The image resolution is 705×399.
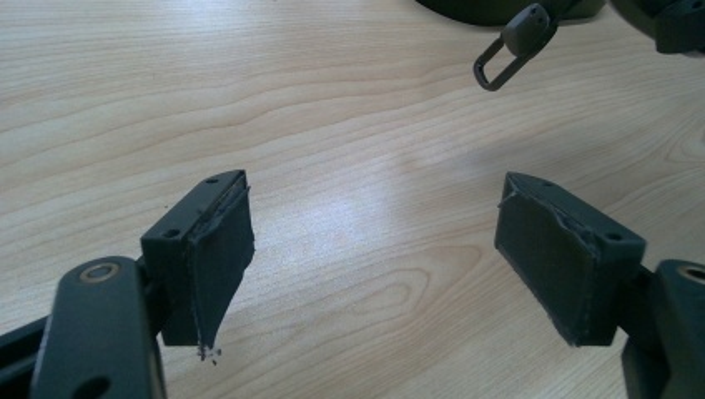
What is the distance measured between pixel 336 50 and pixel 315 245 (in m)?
0.139

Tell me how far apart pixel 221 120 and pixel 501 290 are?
0.556 ft

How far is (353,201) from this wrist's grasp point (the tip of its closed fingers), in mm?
79

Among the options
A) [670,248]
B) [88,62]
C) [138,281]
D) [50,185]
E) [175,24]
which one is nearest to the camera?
[138,281]

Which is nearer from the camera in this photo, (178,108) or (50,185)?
(50,185)

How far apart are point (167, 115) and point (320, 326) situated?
0.126 m

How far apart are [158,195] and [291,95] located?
0.092 metres

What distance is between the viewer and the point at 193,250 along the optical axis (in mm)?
70

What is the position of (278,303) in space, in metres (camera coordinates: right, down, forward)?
(-0.031, 0.044, 0.152)

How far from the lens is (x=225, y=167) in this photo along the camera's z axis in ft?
0.573

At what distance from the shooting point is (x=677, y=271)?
68 mm

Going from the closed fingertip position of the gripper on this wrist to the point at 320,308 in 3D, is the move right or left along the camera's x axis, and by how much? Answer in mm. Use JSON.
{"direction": "left", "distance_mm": 19}

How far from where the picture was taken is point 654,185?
0.272 metres

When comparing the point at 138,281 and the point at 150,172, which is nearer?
the point at 138,281

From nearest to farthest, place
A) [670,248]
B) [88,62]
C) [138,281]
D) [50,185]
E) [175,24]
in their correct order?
[138,281]
[50,185]
[88,62]
[175,24]
[670,248]

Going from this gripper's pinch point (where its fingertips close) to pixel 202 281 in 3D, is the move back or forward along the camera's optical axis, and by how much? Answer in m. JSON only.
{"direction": "back", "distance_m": 0.033}

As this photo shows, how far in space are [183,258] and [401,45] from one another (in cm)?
23.9

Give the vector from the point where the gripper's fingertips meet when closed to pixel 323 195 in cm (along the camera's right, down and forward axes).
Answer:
(-2.0, 0.2, 7.5)

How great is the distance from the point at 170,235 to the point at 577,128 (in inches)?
11.88

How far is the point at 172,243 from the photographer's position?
2.69 inches

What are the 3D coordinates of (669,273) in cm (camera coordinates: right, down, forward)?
(6.0, 1.4, 6.8)

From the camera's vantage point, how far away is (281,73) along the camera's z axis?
214 mm

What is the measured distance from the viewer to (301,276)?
6.29 inches

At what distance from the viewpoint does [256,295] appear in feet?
0.494

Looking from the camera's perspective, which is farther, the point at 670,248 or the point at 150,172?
the point at 670,248

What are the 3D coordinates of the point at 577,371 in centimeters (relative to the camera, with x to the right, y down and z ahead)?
(11.1, 8.5, 17.7)

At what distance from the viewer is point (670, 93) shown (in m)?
0.355
